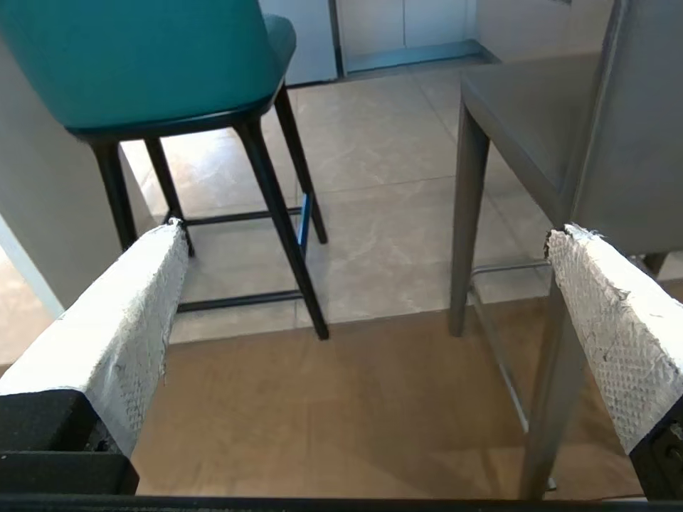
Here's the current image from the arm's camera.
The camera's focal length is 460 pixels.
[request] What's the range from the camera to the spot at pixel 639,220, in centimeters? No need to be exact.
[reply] It's about 36 cm away.
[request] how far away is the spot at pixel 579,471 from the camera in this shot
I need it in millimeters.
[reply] That's 766 mm.
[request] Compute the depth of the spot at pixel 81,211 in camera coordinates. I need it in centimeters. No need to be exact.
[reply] About 113 cm.
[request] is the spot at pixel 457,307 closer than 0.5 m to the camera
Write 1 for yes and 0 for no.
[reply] 0
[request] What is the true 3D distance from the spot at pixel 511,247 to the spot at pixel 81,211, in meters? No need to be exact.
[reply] Approximately 1.11 m.
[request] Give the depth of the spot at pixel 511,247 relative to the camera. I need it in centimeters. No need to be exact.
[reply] Depth: 123 cm.
